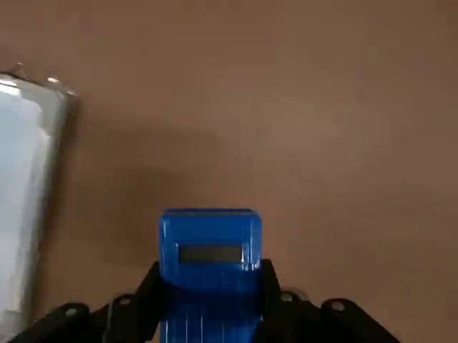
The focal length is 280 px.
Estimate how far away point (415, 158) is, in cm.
32.5
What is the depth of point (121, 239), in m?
0.317
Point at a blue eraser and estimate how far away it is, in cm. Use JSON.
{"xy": [209, 247], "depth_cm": 12.8}
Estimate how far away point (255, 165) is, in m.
0.314
